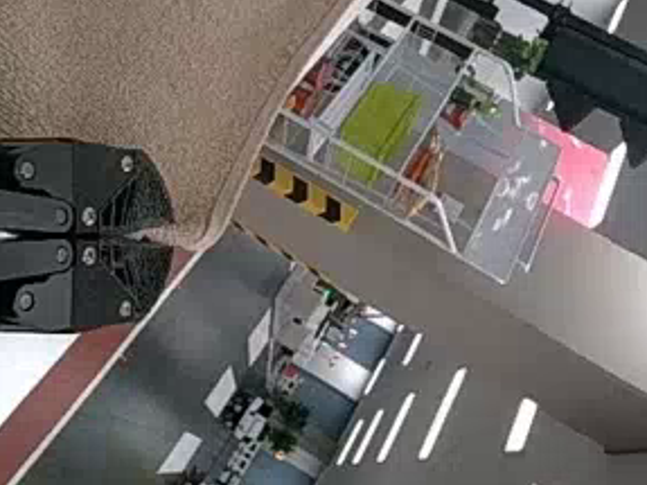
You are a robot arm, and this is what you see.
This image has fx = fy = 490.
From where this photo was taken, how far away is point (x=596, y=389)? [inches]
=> 91.7 in
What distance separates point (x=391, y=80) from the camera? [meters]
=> 2.193 m
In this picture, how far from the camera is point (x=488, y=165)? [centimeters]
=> 252.6 cm
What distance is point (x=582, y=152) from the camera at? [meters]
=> 2.701 m
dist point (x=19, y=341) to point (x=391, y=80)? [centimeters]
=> 205.1 cm
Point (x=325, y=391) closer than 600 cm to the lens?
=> No
